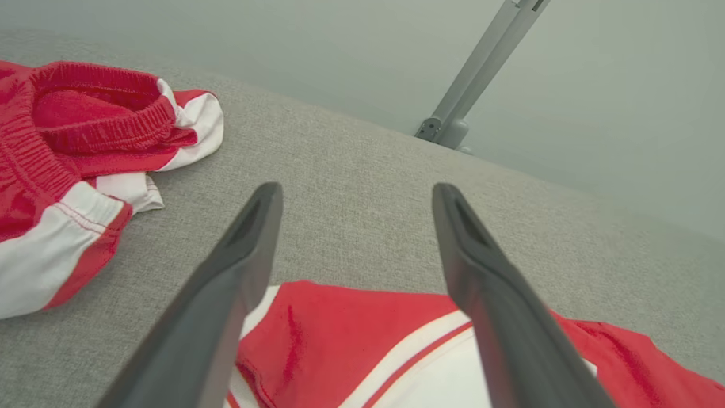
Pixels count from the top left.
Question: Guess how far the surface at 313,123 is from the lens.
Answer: approximately 14.4 inches

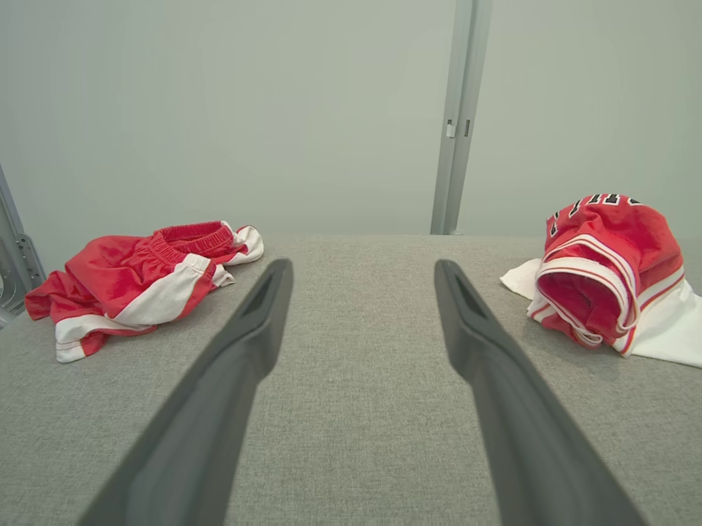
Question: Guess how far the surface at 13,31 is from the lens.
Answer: approximately 25.3 inches

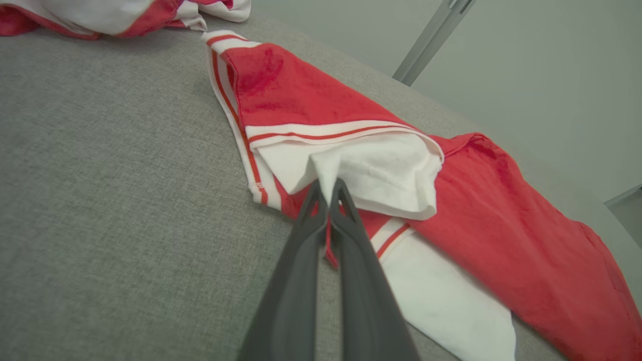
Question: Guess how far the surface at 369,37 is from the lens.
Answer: approximately 25.0 inches

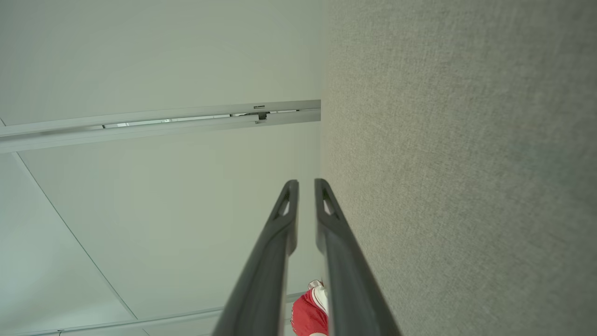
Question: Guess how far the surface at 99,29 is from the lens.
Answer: approximately 23.0 inches

